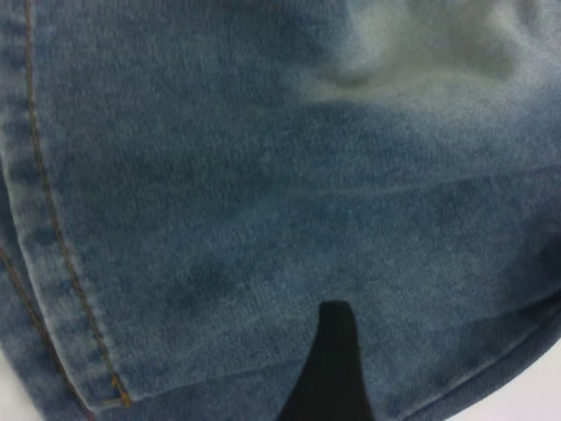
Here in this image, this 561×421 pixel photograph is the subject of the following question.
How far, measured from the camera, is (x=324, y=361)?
98 millimetres

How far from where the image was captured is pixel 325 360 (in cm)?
9.9
